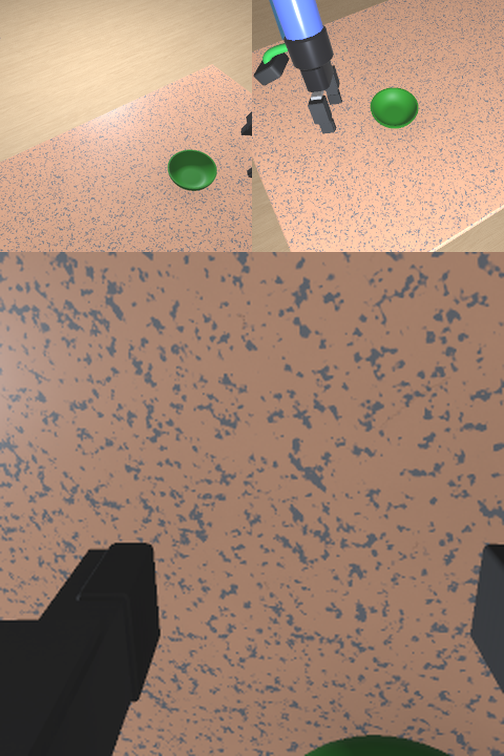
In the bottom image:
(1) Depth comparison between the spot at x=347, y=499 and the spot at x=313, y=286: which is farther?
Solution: I think the spot at x=347, y=499.
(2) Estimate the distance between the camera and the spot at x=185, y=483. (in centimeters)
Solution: Depth: 16.6 cm.
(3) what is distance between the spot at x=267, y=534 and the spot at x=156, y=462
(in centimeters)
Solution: My estimate is 4.0 cm.
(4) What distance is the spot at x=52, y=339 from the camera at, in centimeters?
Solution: That's 15.7 cm.
